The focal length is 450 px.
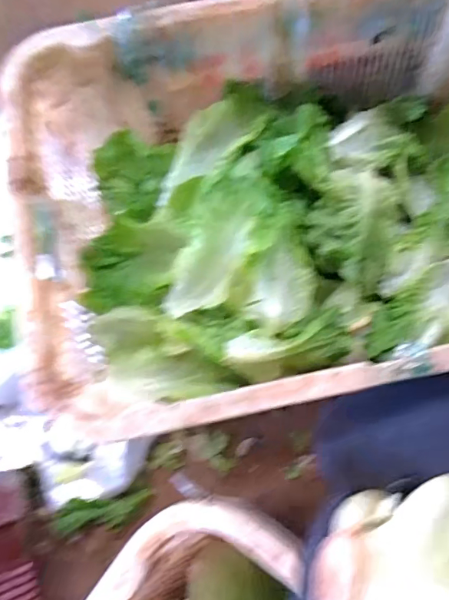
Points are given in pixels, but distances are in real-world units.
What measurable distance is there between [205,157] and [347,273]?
254 mm

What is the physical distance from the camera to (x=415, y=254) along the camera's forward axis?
655 millimetres

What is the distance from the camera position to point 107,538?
784 millimetres

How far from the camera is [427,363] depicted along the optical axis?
1.322 ft

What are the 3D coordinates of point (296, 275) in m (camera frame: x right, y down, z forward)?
(0.102, -0.031, 0.606)

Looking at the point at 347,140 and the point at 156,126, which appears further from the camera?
the point at 156,126

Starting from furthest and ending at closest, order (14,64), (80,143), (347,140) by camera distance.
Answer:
(80,143) → (347,140) → (14,64)

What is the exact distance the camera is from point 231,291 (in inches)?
22.99

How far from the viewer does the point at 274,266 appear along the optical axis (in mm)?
607

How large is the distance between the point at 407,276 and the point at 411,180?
0.16m

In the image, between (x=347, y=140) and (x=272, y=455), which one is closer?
(x=347, y=140)

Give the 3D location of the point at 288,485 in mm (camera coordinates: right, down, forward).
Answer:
(113, 315, 728)

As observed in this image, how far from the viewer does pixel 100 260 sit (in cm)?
64.2

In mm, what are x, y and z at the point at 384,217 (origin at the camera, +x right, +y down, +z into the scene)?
(252, -126, 683)

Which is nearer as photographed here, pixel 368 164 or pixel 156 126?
pixel 368 164

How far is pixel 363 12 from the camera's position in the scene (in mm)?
599

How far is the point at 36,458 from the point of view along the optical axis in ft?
2.80

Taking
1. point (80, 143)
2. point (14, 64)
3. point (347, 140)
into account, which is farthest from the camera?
point (80, 143)

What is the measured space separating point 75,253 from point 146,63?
0.26 metres

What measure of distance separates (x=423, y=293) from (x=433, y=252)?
6.2cm

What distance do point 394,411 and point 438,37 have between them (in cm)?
54.1

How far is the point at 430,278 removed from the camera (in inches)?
25.68

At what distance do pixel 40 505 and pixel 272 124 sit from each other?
2.351 ft
